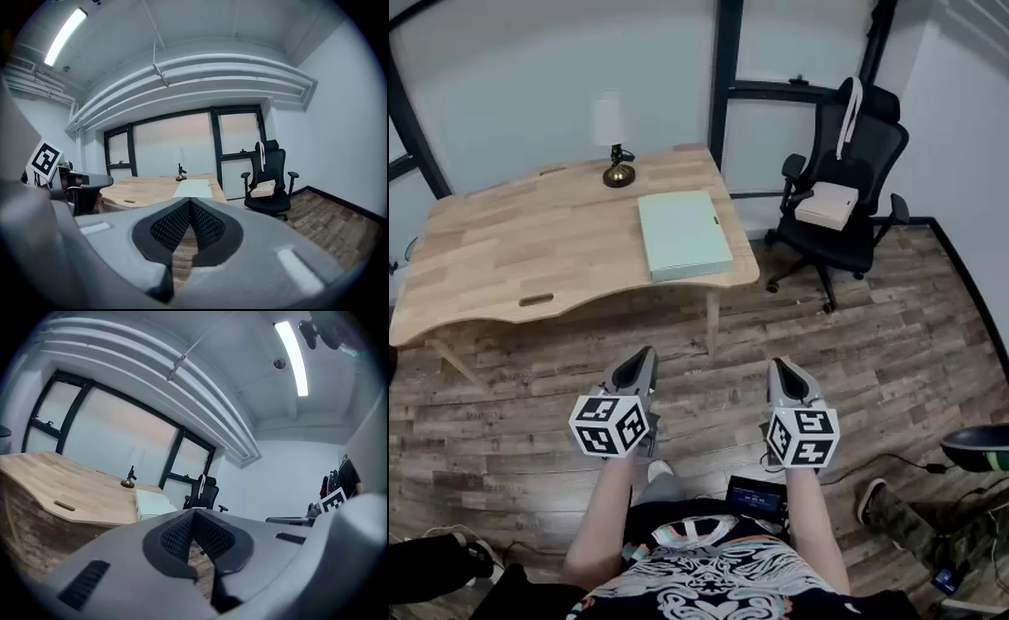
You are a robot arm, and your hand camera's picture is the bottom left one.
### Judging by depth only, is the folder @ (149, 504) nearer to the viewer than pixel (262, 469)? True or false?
true

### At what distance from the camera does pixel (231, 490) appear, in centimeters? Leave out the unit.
219.4

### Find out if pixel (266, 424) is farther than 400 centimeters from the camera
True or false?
false

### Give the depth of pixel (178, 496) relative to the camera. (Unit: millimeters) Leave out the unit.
1634

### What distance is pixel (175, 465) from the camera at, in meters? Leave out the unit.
1.528

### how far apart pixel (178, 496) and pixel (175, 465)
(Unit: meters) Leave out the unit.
0.572

